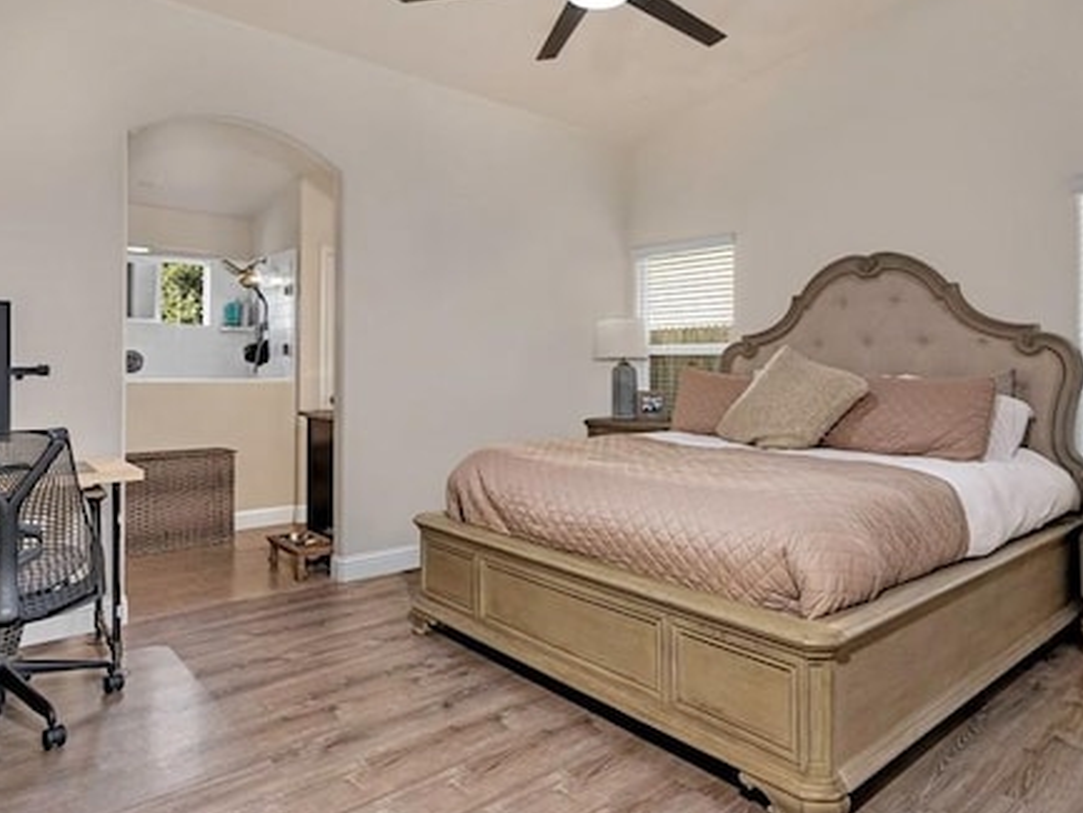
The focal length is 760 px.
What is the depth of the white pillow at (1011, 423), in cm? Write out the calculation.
Endpoints: (1015, 396), (1002, 461)
Real size ~ 30.4 cm
Size in the image = sqrt((1015 - 1002)**2 + (461 - 396)**2) = 66 px
Distance from the camera = focal length * real size / size in the image = 760 * 30.4 / 66 = 350.1 cm
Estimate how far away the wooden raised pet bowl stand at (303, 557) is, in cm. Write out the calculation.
Endpoints: (267, 552), (333, 552)
Real size ~ 37.1 cm
Size in the image = 333 - 267 = 66 px
Distance from the camera = focal length * real size / size in the image = 760 * 37.1 / 66 = 427.2 cm
